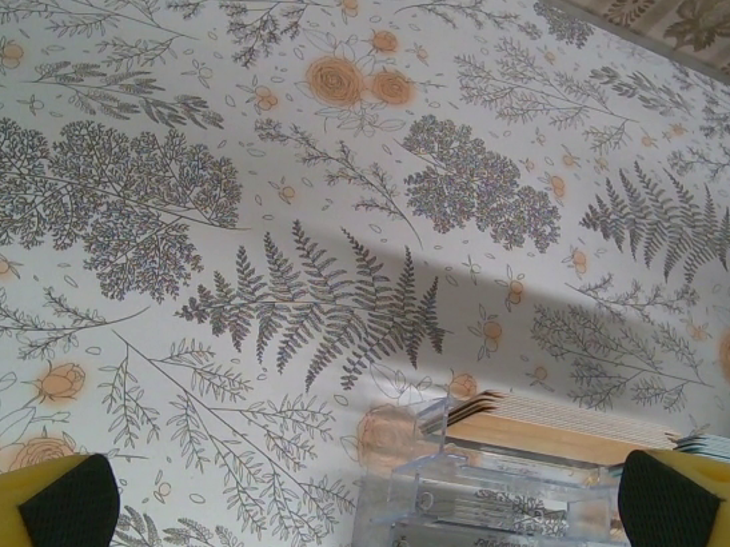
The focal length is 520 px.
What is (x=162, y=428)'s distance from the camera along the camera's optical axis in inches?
10.27

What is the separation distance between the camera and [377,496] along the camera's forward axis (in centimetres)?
28.3

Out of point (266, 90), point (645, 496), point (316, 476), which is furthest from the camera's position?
point (266, 90)

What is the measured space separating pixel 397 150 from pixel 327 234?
83 mm

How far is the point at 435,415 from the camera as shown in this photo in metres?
0.214

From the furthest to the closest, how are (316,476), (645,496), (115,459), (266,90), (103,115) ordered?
(266,90)
(103,115)
(316,476)
(115,459)
(645,496)

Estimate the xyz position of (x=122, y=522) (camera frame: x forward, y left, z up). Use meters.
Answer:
(0.243, 0.117, -0.120)

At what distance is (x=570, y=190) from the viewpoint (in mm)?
395

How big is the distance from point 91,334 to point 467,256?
0.754 feet

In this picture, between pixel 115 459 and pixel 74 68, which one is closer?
pixel 115 459

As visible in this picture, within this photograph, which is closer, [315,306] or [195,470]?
[195,470]

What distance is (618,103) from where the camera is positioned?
17.37 inches

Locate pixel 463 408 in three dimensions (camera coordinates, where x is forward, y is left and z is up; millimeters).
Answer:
(198, -38, -52)

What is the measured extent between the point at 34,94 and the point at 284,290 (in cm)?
18.1

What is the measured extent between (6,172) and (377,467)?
0.258 m

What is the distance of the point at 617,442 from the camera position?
20.1cm

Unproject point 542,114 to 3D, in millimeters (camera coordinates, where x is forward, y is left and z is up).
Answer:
(410, -139, 125)

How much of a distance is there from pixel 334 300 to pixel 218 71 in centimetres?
16.6

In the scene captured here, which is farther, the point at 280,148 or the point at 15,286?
the point at 280,148

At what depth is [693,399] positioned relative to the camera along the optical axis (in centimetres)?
37.0

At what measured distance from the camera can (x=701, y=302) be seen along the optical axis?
0.401 m

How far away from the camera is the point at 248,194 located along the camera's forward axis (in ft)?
1.032

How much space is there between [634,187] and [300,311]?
291 millimetres
